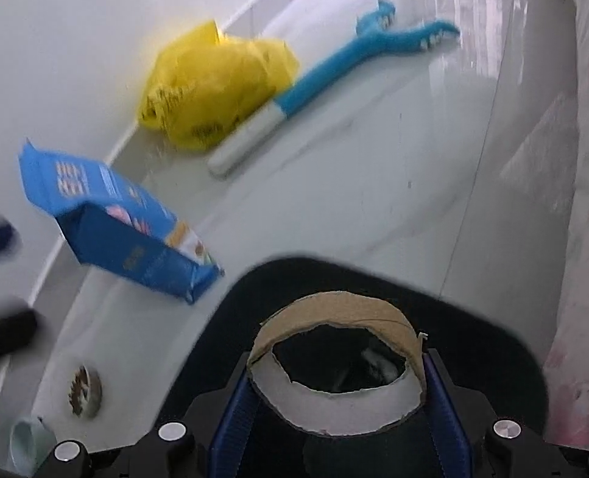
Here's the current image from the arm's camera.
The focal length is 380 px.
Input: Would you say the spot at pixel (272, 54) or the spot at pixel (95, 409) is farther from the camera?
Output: The spot at pixel (272, 54).
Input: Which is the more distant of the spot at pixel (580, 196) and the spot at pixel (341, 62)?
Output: The spot at pixel (341, 62).
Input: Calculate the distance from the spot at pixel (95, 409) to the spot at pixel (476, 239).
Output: 722mm.
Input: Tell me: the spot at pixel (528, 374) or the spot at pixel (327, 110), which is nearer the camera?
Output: The spot at pixel (528, 374).
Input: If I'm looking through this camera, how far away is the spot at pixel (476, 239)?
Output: 498mm.
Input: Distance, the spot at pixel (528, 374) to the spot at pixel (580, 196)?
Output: 203mm.
